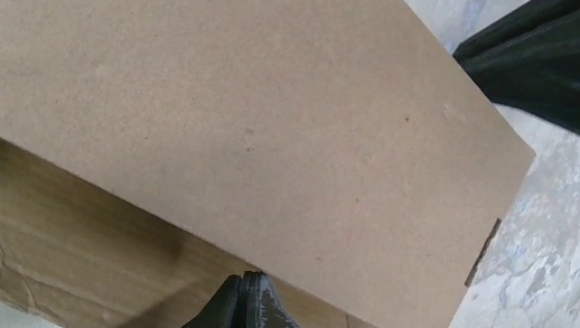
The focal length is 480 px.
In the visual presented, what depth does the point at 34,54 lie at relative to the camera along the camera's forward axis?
9.6cm

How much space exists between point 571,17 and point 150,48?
0.128 m

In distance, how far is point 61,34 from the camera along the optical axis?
99mm

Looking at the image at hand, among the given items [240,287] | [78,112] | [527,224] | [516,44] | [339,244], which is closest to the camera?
[78,112]

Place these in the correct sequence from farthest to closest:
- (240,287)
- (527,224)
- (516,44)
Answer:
(527,224), (516,44), (240,287)

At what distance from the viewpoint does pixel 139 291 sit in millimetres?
146

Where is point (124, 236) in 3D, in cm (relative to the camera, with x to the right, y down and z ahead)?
(-5.0, 2.2, 14.3)

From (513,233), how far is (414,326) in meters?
0.153

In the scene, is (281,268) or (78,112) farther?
(281,268)

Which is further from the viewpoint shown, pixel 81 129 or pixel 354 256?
pixel 354 256

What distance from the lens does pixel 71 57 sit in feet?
0.329

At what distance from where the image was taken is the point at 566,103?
0.582 feet

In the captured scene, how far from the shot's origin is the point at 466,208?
0.177 m

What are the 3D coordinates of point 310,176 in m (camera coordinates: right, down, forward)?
(0.006, 0.004, 0.140)

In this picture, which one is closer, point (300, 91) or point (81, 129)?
point (81, 129)

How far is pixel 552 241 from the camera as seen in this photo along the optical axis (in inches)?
12.51

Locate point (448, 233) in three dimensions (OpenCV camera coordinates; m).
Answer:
(0.057, 0.025, 0.173)

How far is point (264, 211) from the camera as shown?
133 mm

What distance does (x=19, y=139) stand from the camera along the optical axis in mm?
97

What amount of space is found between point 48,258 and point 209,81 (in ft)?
0.227

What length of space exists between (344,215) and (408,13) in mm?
64

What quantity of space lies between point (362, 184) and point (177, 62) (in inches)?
2.67

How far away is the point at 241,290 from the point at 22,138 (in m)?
0.063
